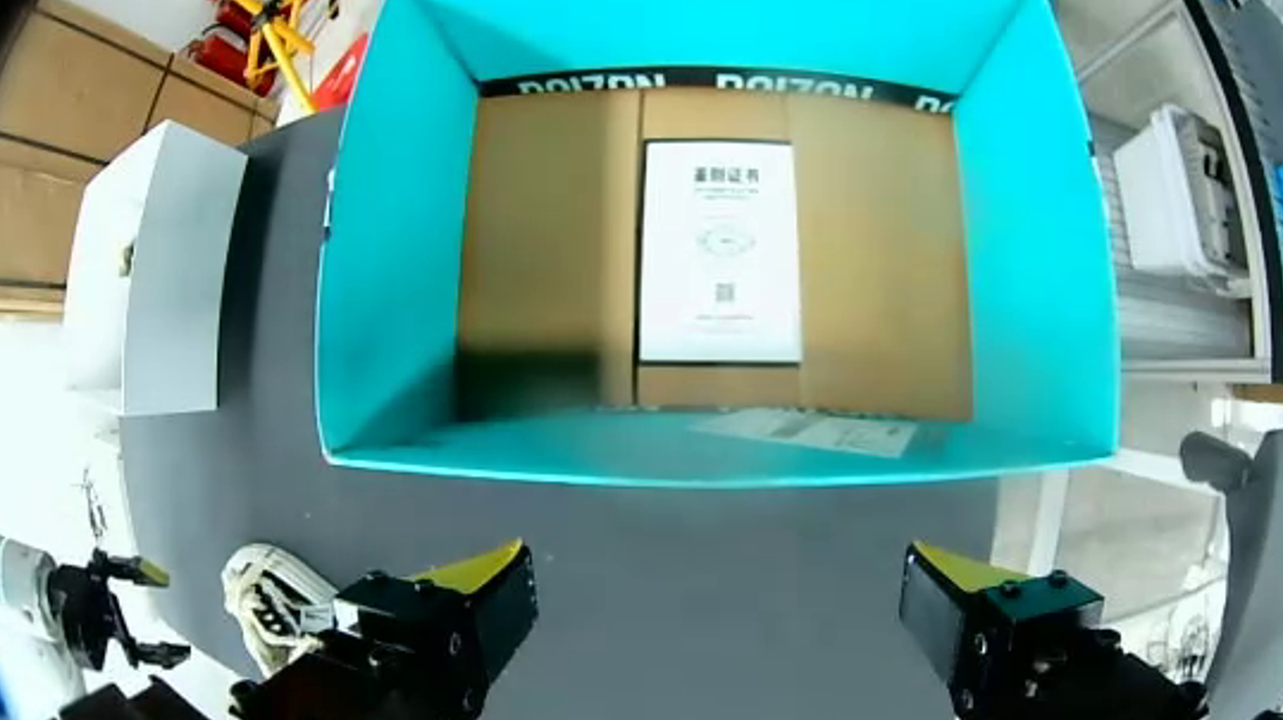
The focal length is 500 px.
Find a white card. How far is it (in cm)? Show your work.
Position in the image: (721, 253)
Opposite edges: (642, 253), (797, 253)
Size in pixels = 797 - 642 = 155 px
Physical size ≈ 10.9 cm
Distance = focal length × physical size / size in pixels = 500 × 10.9 / 155 = 35.2 cm
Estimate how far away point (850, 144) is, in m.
0.342
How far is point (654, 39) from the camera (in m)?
0.284
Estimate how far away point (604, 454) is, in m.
0.214
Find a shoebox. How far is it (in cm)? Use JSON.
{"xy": [387, 220], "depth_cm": 24.0}
